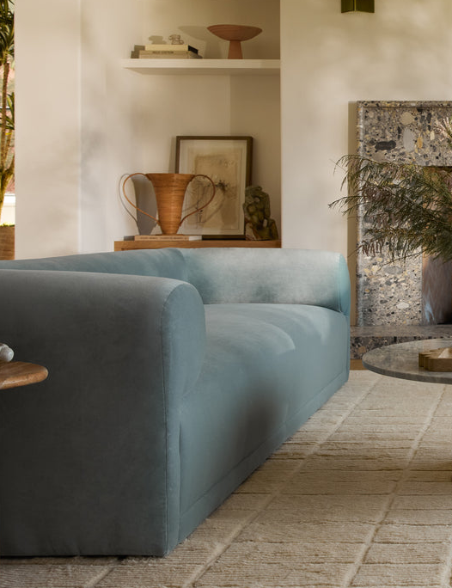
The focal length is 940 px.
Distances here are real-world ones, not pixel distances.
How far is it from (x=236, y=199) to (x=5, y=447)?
431cm

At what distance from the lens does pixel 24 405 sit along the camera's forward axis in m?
2.08

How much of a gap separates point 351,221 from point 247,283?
6.28 feet

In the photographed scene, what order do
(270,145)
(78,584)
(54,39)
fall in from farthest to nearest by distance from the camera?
(270,145) → (54,39) → (78,584)

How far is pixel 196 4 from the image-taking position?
6.30 meters

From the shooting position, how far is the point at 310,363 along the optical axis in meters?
3.49

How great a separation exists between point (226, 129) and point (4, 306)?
4.45 m

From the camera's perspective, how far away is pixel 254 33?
605cm

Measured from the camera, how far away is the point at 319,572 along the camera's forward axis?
203cm

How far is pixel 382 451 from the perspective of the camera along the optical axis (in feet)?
10.2

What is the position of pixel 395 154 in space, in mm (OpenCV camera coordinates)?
(1037, -854, 5733)

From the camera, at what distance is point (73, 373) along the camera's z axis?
205 centimetres

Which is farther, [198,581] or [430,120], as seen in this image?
[430,120]

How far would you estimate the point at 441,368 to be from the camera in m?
2.44

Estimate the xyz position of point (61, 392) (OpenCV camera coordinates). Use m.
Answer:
(-0.36, 0.22, 2.06)

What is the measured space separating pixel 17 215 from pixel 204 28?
1974mm

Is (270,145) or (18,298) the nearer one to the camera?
(18,298)

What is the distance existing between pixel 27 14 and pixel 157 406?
379 centimetres

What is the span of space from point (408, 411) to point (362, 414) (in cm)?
21

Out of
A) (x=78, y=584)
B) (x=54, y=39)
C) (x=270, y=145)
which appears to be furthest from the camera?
(x=270, y=145)

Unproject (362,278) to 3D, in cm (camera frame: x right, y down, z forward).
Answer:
(84, -9, 582)

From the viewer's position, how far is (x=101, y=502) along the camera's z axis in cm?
207
